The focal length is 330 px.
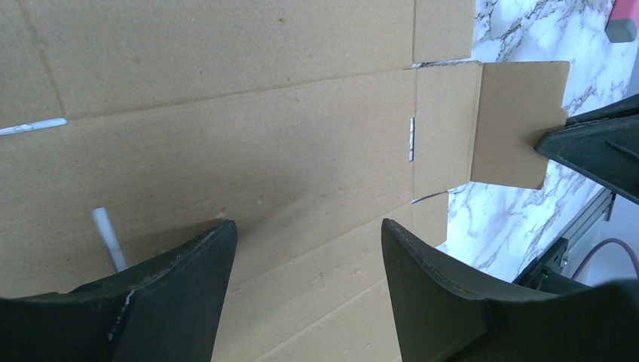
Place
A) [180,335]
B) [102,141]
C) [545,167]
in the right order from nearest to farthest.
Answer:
[180,335] < [102,141] < [545,167]

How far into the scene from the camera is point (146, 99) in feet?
0.39

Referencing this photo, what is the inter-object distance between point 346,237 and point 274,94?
3.88 inches

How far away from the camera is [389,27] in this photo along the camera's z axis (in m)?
0.18

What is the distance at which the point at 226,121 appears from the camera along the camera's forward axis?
13.9cm

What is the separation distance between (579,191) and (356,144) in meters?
0.49

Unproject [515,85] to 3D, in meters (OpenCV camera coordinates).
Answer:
(0.132, -0.068, 0.223)

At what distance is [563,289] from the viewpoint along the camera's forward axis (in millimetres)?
428

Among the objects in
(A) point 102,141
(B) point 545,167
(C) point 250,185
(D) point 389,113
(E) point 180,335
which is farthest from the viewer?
(B) point 545,167

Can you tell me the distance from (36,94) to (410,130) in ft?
0.61

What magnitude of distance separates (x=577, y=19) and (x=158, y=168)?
16.19 inches

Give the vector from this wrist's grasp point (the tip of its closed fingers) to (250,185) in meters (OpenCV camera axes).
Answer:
(-0.027, -0.019, 0.004)

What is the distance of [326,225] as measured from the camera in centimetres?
19.0

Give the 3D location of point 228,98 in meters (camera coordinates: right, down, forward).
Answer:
(-0.039, -0.036, 0.136)

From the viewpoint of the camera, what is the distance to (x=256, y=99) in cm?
14.4

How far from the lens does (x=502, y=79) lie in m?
0.23

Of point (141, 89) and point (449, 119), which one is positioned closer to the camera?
point (141, 89)

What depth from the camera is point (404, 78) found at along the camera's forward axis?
0.20 meters

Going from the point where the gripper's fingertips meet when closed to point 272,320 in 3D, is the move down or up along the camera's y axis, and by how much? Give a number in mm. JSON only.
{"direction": "down", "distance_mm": 58}

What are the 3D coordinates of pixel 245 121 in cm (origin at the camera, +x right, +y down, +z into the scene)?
(-3.4, -2.8, 14.3)

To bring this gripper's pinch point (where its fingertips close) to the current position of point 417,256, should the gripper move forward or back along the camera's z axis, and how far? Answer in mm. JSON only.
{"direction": "back", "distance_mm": 50}

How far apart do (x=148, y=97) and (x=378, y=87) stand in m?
0.12

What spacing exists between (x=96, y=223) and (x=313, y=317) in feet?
0.44

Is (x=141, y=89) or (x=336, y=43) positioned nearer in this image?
(x=141, y=89)

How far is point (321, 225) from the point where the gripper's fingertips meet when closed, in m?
0.04

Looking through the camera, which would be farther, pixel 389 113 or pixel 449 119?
pixel 449 119

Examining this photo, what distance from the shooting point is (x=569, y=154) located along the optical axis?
0.21m
